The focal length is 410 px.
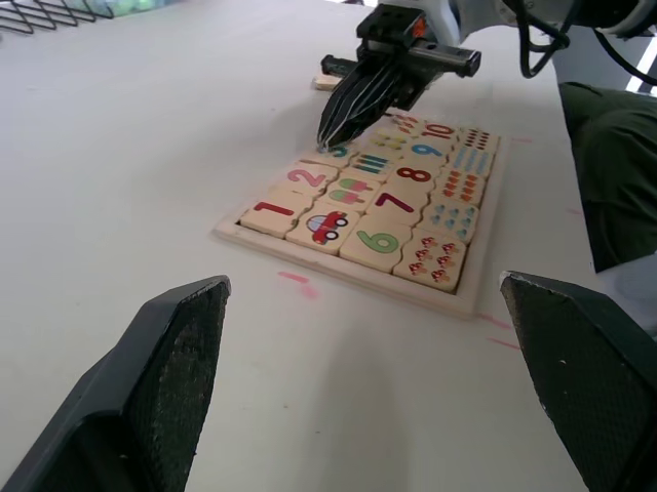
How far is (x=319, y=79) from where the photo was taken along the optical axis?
1.275 ft

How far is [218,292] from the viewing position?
9.1cm

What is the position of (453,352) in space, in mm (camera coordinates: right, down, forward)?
(48, 42, 157)

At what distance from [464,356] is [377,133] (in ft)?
0.629

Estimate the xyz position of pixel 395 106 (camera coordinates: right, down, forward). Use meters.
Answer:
(0.046, -0.098, 0.286)

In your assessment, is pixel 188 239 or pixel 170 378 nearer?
pixel 170 378

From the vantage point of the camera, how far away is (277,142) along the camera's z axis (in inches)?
11.19

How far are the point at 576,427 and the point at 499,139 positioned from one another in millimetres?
276

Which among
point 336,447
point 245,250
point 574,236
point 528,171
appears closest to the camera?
point 336,447

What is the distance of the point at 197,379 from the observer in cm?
7.8

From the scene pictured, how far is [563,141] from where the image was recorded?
317 millimetres

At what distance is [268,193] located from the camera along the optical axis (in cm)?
23.1

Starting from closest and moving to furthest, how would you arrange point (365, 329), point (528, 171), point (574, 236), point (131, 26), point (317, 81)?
point (365, 329) → point (574, 236) → point (528, 171) → point (317, 81) → point (131, 26)

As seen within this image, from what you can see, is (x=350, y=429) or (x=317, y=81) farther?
(x=317, y=81)

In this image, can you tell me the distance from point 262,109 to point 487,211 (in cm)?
19.8

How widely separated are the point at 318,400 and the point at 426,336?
51 millimetres

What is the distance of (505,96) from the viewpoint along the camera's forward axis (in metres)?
0.393

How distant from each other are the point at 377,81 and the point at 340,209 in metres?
0.097

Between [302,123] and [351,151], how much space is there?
0.060 meters

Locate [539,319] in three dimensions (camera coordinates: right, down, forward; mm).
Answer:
(45, 16, 86)

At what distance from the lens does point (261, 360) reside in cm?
14.9

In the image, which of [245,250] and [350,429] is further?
[245,250]

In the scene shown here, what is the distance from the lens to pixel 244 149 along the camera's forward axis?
10.81 inches
